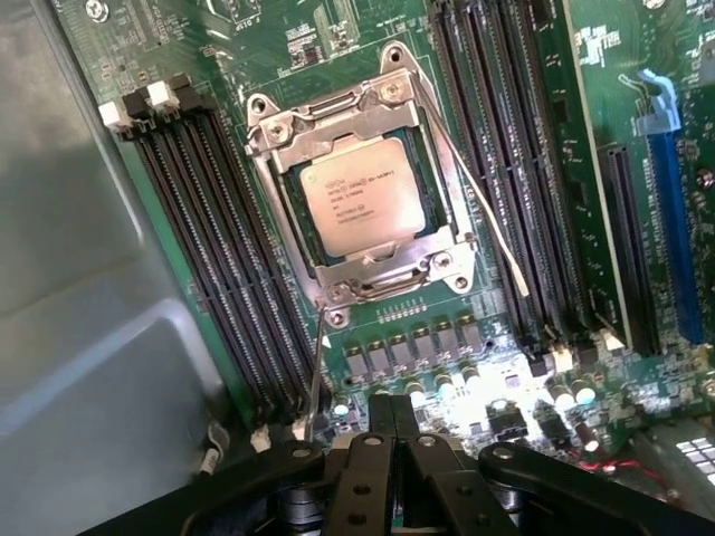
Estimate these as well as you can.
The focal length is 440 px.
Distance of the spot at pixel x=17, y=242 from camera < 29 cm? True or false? True.
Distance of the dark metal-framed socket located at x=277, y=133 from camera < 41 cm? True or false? True.
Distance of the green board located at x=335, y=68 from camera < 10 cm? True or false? False.
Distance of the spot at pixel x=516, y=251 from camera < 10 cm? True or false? False.
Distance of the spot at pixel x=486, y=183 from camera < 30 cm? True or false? True.
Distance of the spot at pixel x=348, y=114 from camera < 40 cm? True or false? True.
